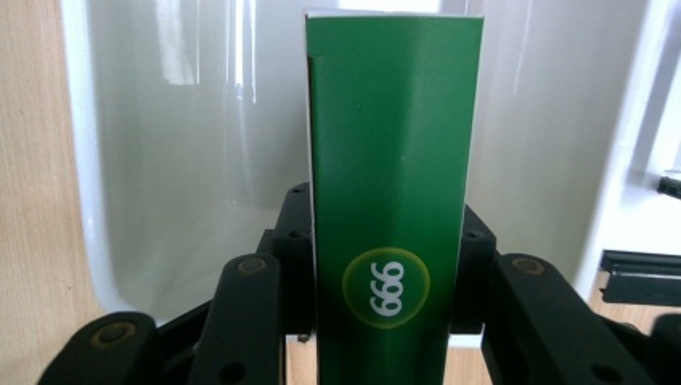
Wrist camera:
Give a pixel on the green carton, and its distance along the optical axis in inches. Write null for anything that's not in the picture.
(391, 199), 2.5 inches
I want to know how far the spot at pixel (151, 278) is from the camera. I need it in inches. Number only.
5.3
I need to know which of the spot at pixel (598, 345) and the spot at pixel (153, 132) is farther from the camera.
spot at pixel (153, 132)
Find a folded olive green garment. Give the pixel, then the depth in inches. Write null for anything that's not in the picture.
null
